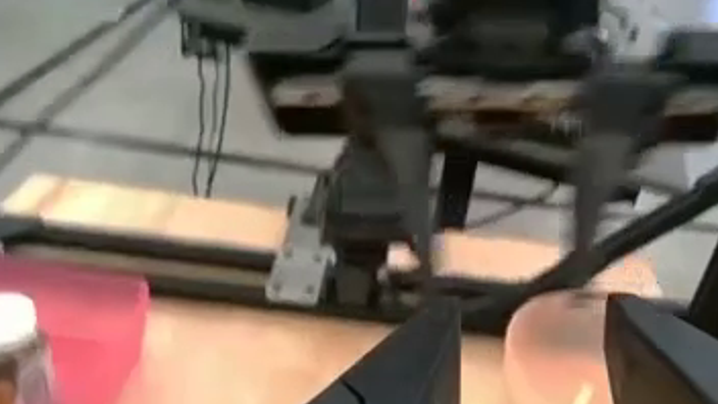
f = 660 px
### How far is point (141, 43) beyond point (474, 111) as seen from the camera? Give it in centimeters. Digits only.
311.6

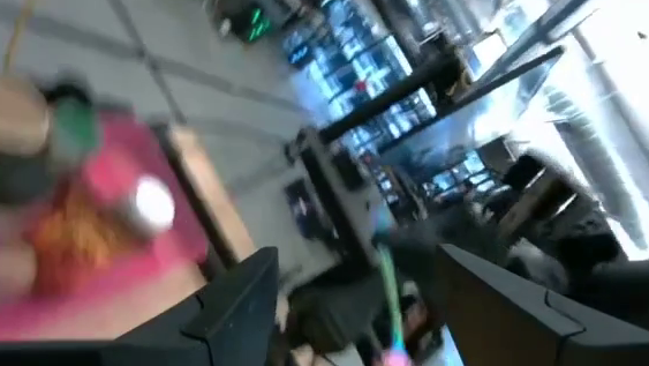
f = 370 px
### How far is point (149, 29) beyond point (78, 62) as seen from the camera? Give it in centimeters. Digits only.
80.7

